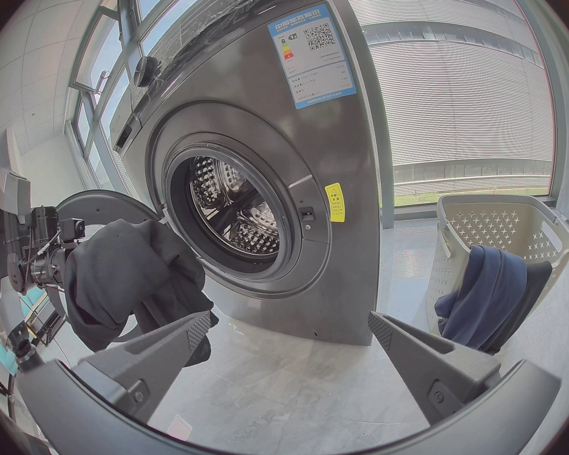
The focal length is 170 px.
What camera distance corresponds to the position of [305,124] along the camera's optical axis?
173 millimetres

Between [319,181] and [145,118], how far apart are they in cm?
35.3

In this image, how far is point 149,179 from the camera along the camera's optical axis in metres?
0.348

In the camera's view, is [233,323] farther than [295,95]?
Yes

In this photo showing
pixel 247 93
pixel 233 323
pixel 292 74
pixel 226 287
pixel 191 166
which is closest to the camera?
pixel 292 74

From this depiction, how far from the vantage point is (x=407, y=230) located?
2.568 feet

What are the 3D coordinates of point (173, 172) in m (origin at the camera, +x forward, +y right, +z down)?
(0.298, -0.224, -0.112)

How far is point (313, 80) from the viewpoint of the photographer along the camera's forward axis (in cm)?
14.2

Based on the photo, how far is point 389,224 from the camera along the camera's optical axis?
0.839 meters

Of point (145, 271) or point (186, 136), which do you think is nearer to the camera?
point (145, 271)

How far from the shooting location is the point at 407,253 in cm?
66.5

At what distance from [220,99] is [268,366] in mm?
687

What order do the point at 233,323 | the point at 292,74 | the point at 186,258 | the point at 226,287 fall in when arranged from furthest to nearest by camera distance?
the point at 233,323 → the point at 226,287 → the point at 186,258 → the point at 292,74

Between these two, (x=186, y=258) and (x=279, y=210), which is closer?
(x=186, y=258)

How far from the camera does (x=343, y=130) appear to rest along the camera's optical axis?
0.534ft

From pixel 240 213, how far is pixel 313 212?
50.7 cm

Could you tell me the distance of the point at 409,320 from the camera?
0.432 meters

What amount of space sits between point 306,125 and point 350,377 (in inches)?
23.33

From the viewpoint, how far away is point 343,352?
0.432m

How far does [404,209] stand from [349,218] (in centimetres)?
89.6

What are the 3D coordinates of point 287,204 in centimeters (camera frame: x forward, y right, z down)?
(25.3, 0.5, -3.4)

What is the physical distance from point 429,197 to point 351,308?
934mm

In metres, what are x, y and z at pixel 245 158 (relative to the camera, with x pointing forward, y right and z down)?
(0.233, -0.057, -0.100)
